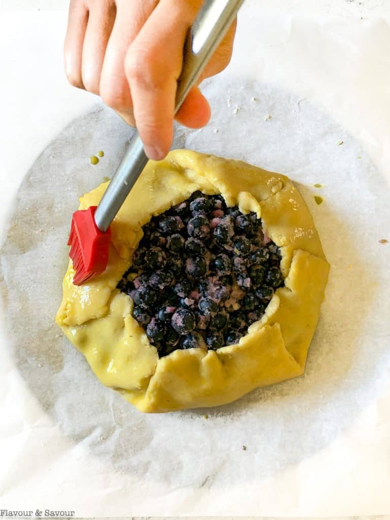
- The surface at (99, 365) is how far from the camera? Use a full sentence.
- Seen from the camera, the surface at (99, 365) lies at a depth of 0.456m.
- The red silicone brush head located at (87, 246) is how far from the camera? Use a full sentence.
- Seen from the camera, the red silicone brush head located at (87, 246) lies at a depth of 0.430m.
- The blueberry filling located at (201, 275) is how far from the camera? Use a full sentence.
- Seen from the camera, the blueberry filling located at (201, 275) lies at a depth of 0.440m.
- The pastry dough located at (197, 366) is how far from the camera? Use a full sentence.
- Seen from the camera, the pastry dough located at (197, 366) lies at a depth of 0.438m.
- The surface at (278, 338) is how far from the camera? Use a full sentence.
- Seen from the camera, the surface at (278, 338) lies at a depth of 0.443m.
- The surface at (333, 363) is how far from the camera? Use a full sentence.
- Seen from the camera, the surface at (333, 363) lies at a depth of 0.478m.
